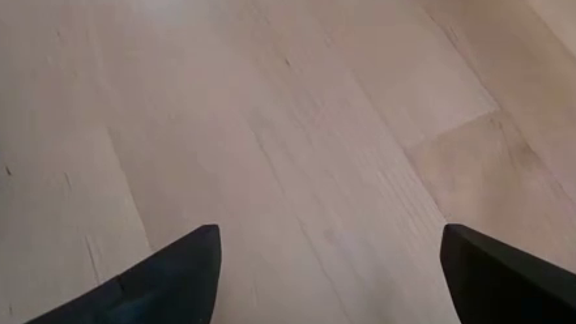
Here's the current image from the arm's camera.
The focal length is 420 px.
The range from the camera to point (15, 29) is 16.7 centimeters.
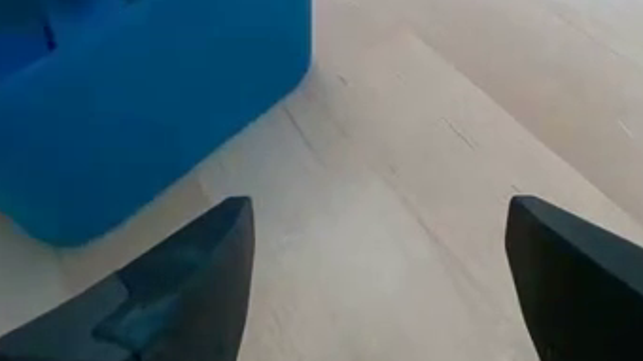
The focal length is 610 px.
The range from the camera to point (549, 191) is 17.5 centimeters.
